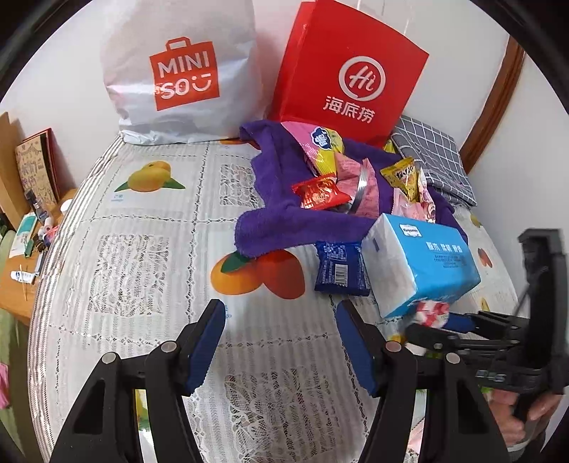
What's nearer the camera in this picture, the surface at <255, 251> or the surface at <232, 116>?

the surface at <255, 251>

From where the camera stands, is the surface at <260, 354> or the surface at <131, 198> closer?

the surface at <260, 354>

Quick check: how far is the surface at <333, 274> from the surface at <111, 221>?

9.0 inches

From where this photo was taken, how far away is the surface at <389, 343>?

2.9 inches

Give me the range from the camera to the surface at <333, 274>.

7.6 inches

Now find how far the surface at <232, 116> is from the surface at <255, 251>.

8.4 inches

